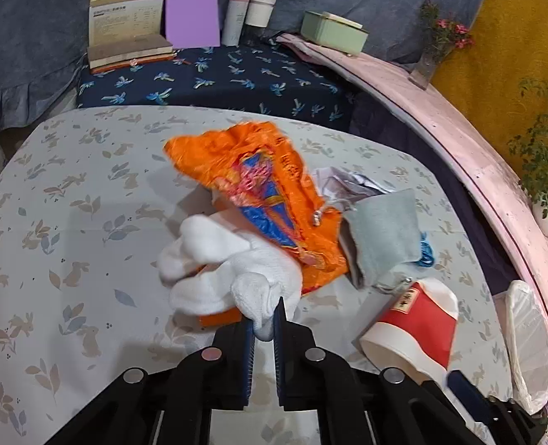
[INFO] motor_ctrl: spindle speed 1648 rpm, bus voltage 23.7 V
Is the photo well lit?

Yes, the scene is brightly and evenly lit enough to see the objects clearly.

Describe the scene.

A black gripper reaches over a pale patterned surface towards a pile of crumpled wrappers in orange, white and silvery grey. A red and white item lies to the right of the pile. Behind are dark and pink patterned fabrics, a few containers and some plants.

Are the camera and the point at (221, 268) less than 100 mm apart?

nope

what is distance between the spot at (208, 337) and the spot at (305, 25)
Measure in millimetres. Just the number.

925

Could you tell me how far apart the orange wrapper at (263, 184) and the point at (221, 268) really are (millimetres)? Just the number.

53

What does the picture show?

It shows a black gripper in front of a heap of crumpled, colourful wrappers on a speckled, floral-patterned surface.

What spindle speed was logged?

The logged spindle speed was 1648 rpm.

